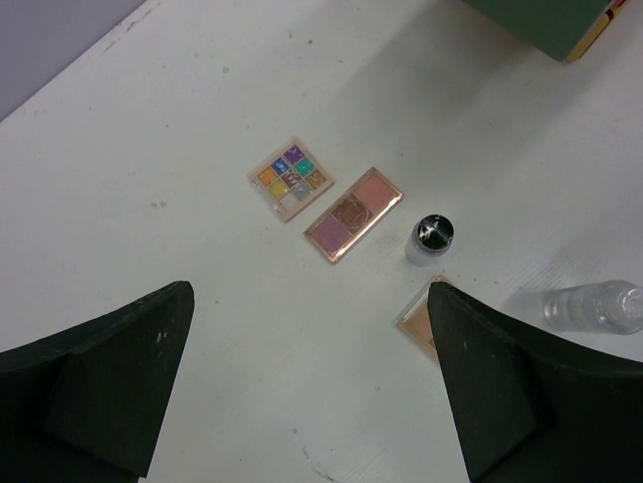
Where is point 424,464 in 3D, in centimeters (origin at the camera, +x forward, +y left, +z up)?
(36.8, -9.5, -20.5)

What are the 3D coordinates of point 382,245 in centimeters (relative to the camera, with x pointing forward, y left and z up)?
(41.3, -6.1, 0.2)

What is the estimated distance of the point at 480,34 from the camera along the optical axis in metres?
0.45

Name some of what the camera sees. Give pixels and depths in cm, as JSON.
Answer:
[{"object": "mid-table multicoloured square palette", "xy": [291, 173], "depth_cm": 43.3}]

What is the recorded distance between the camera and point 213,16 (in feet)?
1.62

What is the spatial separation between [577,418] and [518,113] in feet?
1.43

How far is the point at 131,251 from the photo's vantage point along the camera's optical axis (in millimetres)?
445

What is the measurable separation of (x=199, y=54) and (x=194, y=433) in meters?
0.44

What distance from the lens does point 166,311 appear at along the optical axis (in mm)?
125

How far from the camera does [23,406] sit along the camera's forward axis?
0.07 meters

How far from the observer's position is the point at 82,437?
0.271 feet

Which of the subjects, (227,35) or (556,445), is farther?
(227,35)

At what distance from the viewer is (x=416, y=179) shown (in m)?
0.42

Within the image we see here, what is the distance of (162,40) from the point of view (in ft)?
1.62

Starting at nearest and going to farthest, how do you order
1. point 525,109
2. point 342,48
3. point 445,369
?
point 445,369
point 525,109
point 342,48

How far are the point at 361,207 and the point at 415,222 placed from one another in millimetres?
59

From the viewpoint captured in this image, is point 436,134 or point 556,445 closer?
point 556,445

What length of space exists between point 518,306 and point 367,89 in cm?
28.7
